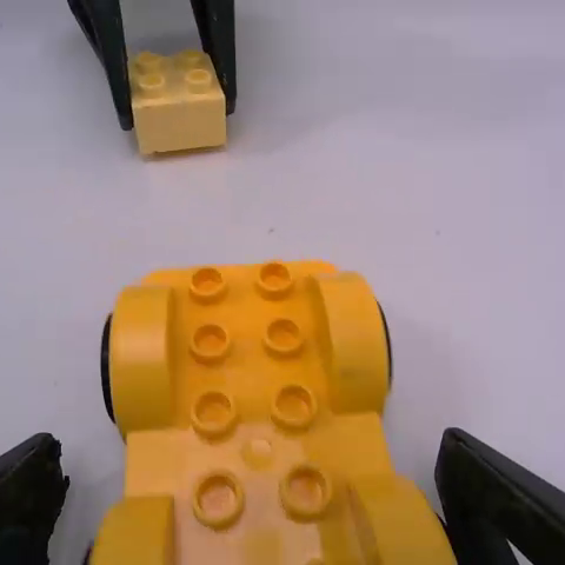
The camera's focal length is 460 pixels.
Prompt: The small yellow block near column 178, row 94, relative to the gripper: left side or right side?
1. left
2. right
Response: 1

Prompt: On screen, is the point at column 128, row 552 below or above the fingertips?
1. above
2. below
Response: 2

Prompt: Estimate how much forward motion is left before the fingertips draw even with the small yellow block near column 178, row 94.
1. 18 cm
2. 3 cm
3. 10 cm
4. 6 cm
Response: 3

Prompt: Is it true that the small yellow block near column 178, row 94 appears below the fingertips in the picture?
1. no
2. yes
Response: 1

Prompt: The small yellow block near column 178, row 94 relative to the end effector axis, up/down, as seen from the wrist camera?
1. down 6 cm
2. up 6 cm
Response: 2

